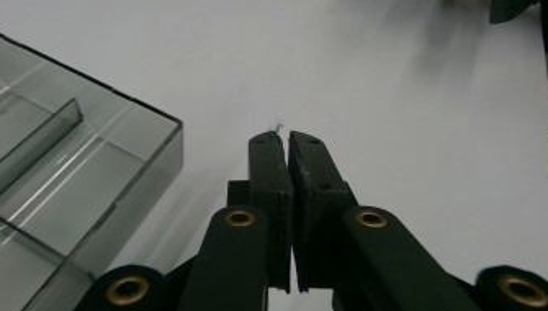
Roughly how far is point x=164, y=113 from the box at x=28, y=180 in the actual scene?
Around 78 mm.

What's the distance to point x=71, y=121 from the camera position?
About 169 mm from the camera.

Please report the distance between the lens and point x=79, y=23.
The depth is 234 mm.

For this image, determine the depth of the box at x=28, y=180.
About 160 mm.

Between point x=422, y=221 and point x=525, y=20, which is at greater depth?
Point x=525, y=20 lies farther out.

